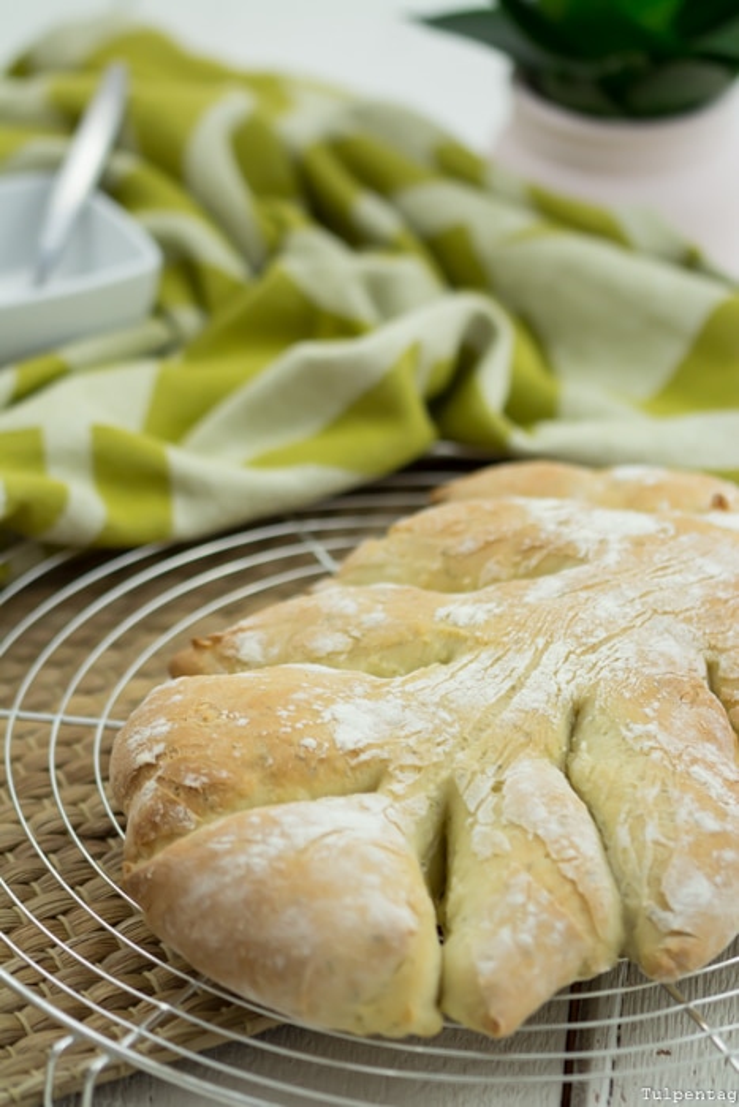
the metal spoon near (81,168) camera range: 87.7 cm
